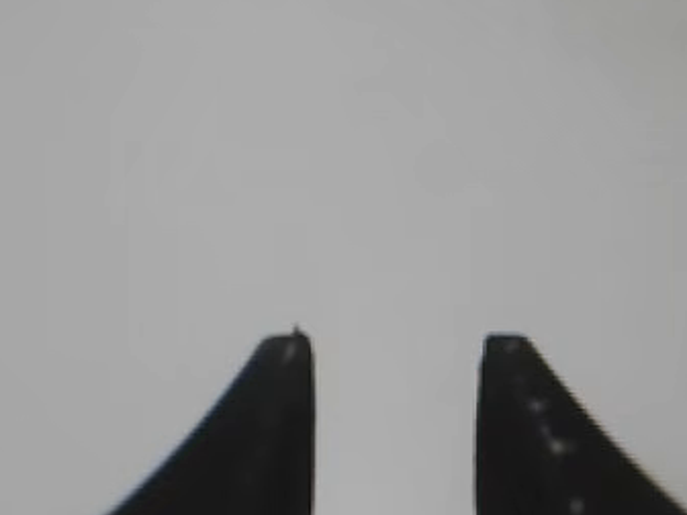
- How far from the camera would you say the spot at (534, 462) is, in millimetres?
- 91 mm.
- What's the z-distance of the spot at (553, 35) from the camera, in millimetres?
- 463 mm.
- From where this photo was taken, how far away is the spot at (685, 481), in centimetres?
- 34.1 cm.
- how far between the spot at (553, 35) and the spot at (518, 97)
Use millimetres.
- 44 mm.
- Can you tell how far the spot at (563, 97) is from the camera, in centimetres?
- 44.1 cm.
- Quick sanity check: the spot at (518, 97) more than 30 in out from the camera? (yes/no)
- No.
